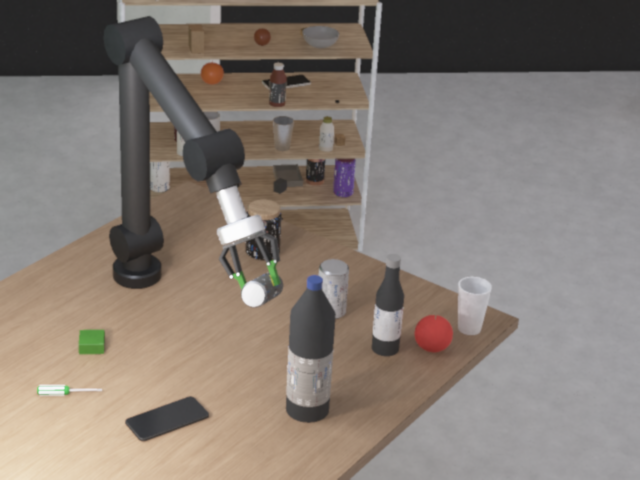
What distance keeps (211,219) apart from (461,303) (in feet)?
2.415

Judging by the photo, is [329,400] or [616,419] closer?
[329,400]

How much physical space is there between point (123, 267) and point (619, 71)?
12.293ft

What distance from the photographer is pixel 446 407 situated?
156.01 inches

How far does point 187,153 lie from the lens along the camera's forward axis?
104.40 inches

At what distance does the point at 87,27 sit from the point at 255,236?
333.3cm

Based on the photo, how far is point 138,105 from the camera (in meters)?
2.832

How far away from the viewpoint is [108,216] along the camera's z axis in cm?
482.3

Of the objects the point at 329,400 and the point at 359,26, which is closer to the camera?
the point at 329,400

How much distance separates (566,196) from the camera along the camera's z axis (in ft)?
16.839

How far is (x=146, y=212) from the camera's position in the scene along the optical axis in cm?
297.9

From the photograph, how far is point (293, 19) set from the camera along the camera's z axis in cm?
585.7

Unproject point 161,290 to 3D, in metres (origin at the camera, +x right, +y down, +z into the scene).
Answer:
(-0.361, 0.115, 3.046)

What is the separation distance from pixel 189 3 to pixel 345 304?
1542 millimetres

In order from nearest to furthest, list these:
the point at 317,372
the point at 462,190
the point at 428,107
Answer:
1. the point at 317,372
2. the point at 462,190
3. the point at 428,107

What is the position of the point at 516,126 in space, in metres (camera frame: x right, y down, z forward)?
(0.829, -0.479, 5.644)

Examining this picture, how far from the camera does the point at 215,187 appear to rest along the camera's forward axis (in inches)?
103.91
